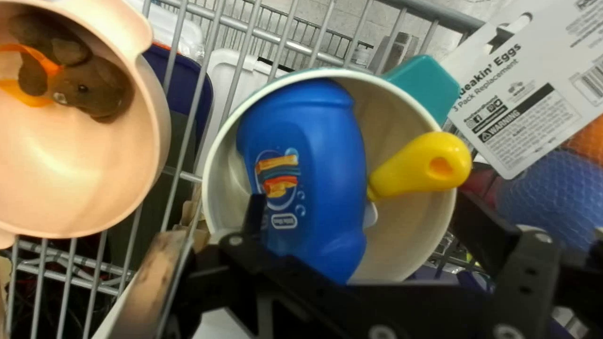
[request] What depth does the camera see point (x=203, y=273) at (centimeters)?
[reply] Somewhere near 11.0 centimeters.
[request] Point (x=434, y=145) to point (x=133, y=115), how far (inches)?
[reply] They're about 6.8 inches apart.
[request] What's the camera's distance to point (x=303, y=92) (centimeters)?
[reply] 15.5 centimeters or so.
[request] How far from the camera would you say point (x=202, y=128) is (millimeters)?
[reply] It's 613 millimeters away.
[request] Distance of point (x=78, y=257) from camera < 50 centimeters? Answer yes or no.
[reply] Yes
